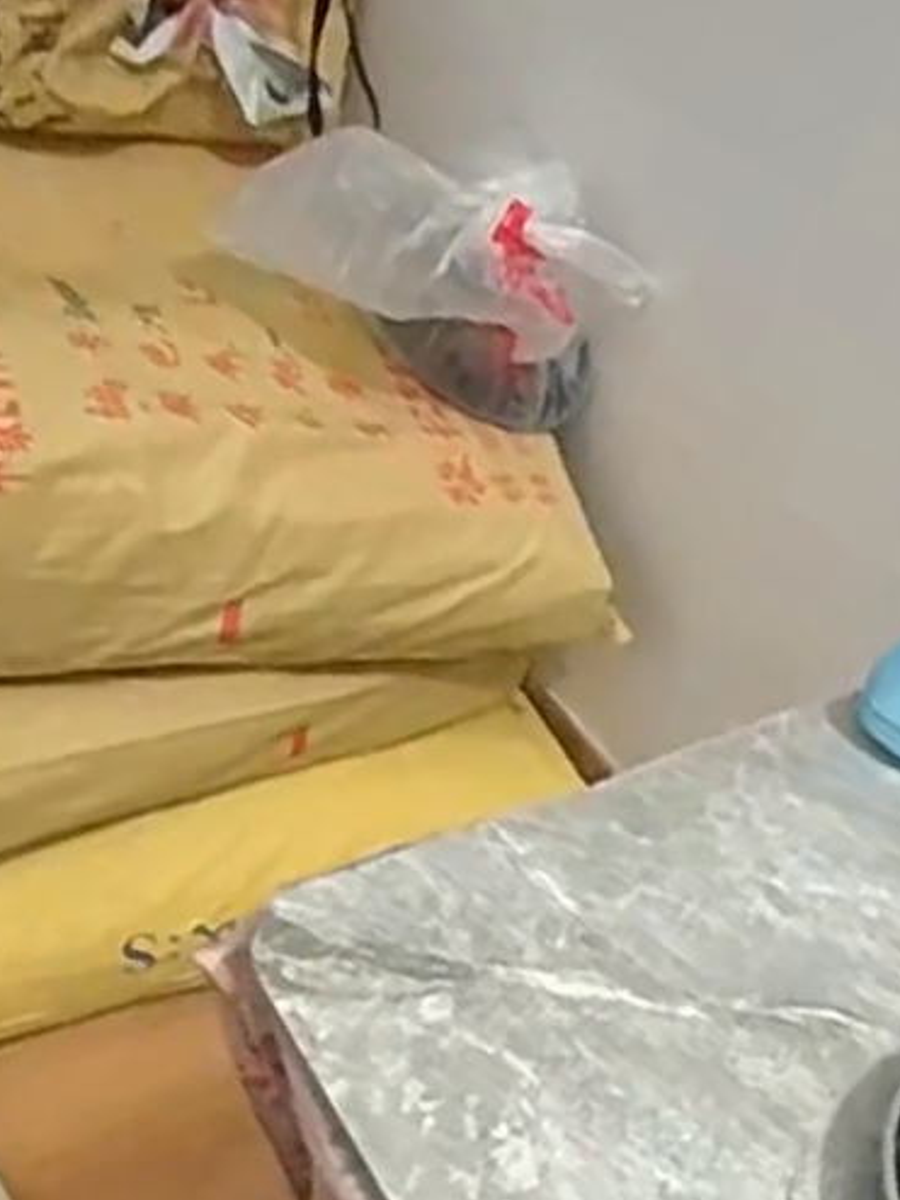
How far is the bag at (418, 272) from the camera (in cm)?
122.3
